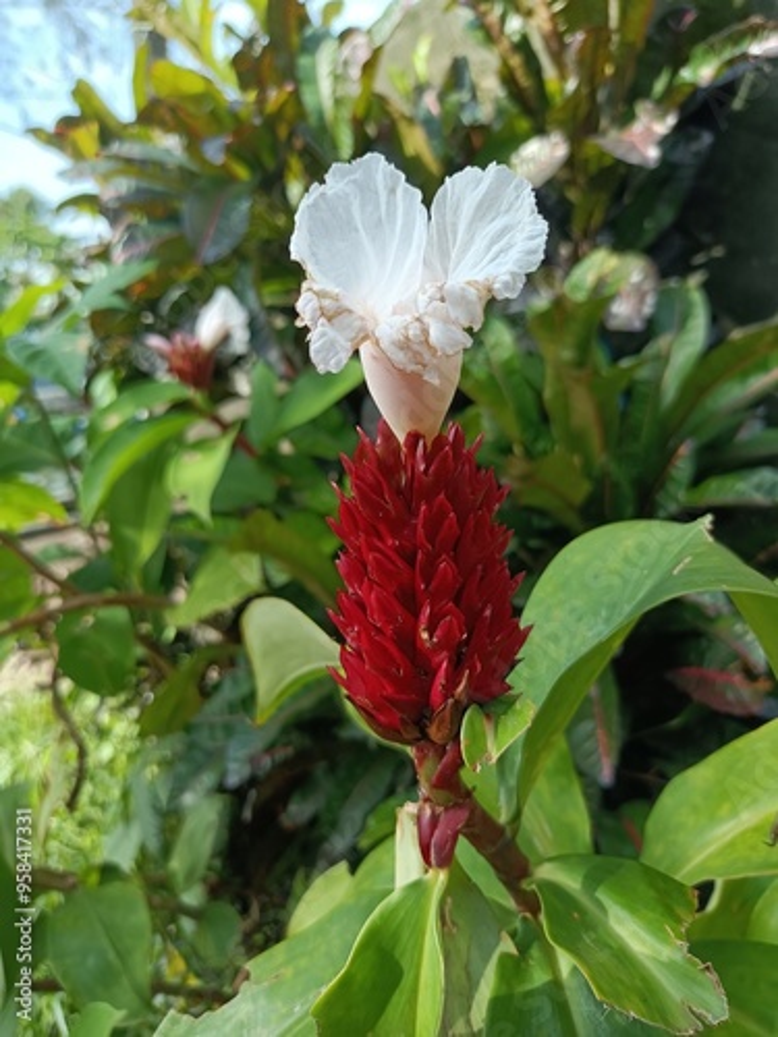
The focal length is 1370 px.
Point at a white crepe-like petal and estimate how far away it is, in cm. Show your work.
Location: (362, 235)
Opposite edges: (353, 162), (374, 320)
Span in pixels = sqrt((374 - 353)^2 + (320 - 162)^2) = 159 px
True span ≈ 5.3 cm
Depth = focal length * true span / span in pixels = 1370 * 5.3 / 159 = 45.7 cm
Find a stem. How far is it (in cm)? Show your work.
Location: (77, 745)
Opposite edges: (54, 681), (75, 807)
Span in pixels = sqrt((75 - 54)^2 + (807 - 681)^2) = 128 px
True span ≈ 8.4 cm
Depth = focal length * true span / span in pixels = 1370 * 8.4 / 128 = 89.9 cm
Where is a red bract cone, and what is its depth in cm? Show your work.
Location: (424, 585)
Opposite edges: (420, 436), (428, 739)
Span in pixels = sqrt((428 - 420)^2 + (739 - 436)^2) = 303 px
True span ≈ 10.3 cm
Depth = focal length * true span / span in pixels = 1370 * 10.3 / 303 = 46.6 cm
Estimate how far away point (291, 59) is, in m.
1.095
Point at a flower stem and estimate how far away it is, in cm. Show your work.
Location: (501, 855)
Opposite edges: (471, 799), (536, 915)
Span in pixels = sqrt((536 - 471)^2 + (915 - 799)^2) = 133 px
True span ≈ 5.2 cm
Depth = focal length * true span / span in pixels = 1370 * 5.2 / 133 = 53.6 cm
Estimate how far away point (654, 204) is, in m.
1.085
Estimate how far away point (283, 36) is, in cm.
108.7
